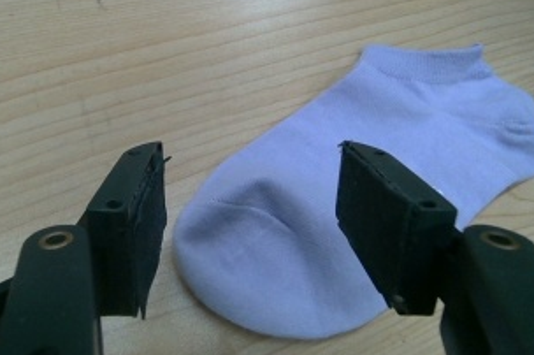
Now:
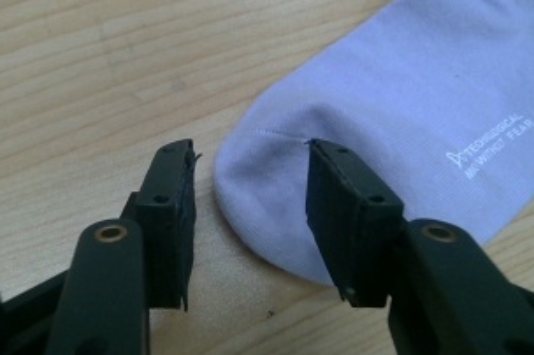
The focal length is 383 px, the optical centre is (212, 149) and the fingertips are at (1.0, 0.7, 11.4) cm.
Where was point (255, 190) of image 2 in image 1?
[209, 251]
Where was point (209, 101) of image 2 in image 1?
[174, 170]
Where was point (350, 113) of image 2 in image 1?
[288, 186]
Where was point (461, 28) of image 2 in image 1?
[385, 111]
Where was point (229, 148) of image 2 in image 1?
[187, 215]
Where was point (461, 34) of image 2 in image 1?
[386, 115]
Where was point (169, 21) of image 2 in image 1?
[142, 99]
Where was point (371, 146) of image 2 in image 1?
[304, 215]
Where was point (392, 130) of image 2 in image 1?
[323, 201]
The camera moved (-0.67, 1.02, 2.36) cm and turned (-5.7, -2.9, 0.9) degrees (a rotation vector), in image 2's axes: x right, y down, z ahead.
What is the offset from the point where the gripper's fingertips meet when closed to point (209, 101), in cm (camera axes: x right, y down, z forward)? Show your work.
Match in image 1: (174, 170)
Lens distortion: small
Corrected for the turn = (174, 170) rotated by (5.7, 2.9, -0.9) degrees = (194, 132)
Disparity in y = 132 - 101 = 31 px
Pixels from centre = 132 - 149 = -17 px
Depth = (focal length * move down - pixels from centre * move ahead) / disparity = (383 * 1.02 - (-17) * 2.36) / 31 = (390.66 - (-40.12)) / 31 = 430.78 / 31 = 13.9 cm
Right of the camera = (x - centre x) * depth / focal length = (209 - 212) * 13.9 / 383 = -0.1 cm
Down from the camera = (y - centre y) * depth / focal length = (101 - 149) * 13.9 / 383 = -1.7 cm
Offset = (right, down, depth) - fingertips = (-0.1, -1.7, 13.9) - (1.0, 0.7, 11.4) = (-1.1, -2.4, 2.5) cm
Between the fingers? no
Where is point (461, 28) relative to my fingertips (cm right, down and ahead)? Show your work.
Match in image 1: (385, 111)
Lens distortion: small
Corrected for the turn = (385, 111) rotated by (5.7, 2.9, -0.9) degrees = (411, 68)
Disparity in x = 411 - 461 = -50 px
Pixels from centre = 411 - 212 = 199 px
Depth = (focal length * move right - pixels from centre * move ahead) / disparity = (383 * (-0.67) - 199 * 2.36) / (-50) = (-256.61 - 469.64) / (-50) = -726.25 / (-50) = 14.5 cm
Right of the camera = (x - centre x) * depth / focal length = (461 - 212) * 14.5 / 383 = 9.4 cm
Down from the camera = (y - centre y) * depth / focal length = (28 - 149) * 14.5 / 383 = -4.6 cm
Offset = (right, down, depth) - fingertips = (9.4, -4.6, 14.5) - (1.0, 0.7, 11.4) = (8.4, -5.3, 3.1) cm
Between the fingers? no
